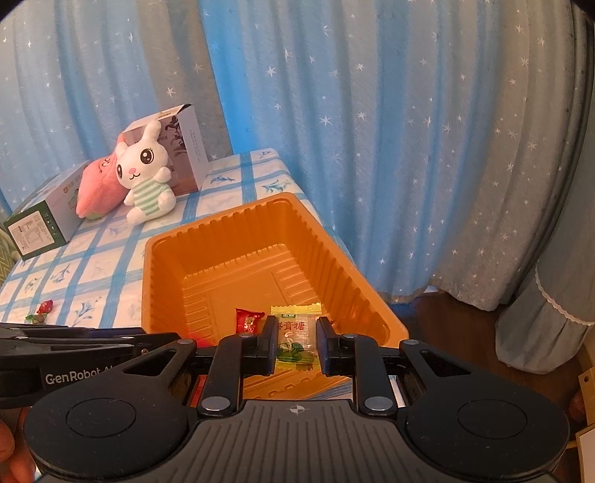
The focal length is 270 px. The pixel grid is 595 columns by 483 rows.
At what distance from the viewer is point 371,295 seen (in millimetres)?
233

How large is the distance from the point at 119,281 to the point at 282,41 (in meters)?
0.631

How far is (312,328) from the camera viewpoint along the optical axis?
0.137 meters

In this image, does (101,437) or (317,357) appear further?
(317,357)

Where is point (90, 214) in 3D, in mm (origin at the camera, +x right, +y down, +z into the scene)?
(-486, -102, 520)

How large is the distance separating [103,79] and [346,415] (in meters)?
0.962

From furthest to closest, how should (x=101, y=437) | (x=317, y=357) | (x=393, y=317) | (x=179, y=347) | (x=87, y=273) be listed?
(x=87, y=273) > (x=393, y=317) > (x=317, y=357) > (x=179, y=347) > (x=101, y=437)

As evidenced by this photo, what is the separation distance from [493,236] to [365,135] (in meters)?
0.663

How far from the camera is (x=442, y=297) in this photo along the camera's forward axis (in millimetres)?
1190

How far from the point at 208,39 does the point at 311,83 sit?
0.305m

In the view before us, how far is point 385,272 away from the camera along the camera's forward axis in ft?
3.419

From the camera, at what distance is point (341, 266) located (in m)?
0.266

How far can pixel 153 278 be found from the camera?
29.1 cm

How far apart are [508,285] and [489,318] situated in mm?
188

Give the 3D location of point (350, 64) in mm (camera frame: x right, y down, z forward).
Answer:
(130, -464, 543)

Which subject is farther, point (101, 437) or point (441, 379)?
point (441, 379)

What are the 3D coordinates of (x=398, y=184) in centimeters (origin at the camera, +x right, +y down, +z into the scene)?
(31.2, -22.3, 79.5)

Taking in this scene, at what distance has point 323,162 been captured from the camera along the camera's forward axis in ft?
2.477

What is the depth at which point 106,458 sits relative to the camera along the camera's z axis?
0.107 feet

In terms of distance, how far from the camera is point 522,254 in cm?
82.6

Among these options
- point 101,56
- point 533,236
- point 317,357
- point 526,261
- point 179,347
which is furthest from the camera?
point 526,261

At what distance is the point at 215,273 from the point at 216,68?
572 mm

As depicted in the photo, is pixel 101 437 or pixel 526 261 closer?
pixel 101 437
